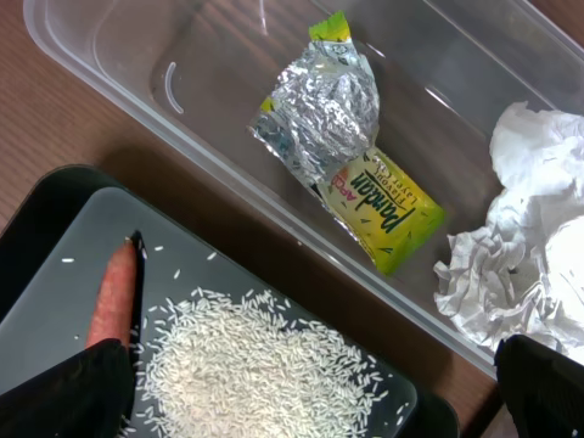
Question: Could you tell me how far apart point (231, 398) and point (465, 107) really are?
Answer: 23.8 centimeters

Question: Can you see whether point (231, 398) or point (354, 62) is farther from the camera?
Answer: point (231, 398)

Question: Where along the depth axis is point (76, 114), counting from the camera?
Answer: 24.4 centimeters

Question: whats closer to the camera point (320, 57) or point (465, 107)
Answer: point (320, 57)

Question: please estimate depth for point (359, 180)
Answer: 24.6 centimeters

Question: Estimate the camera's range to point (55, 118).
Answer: 24.3 centimeters

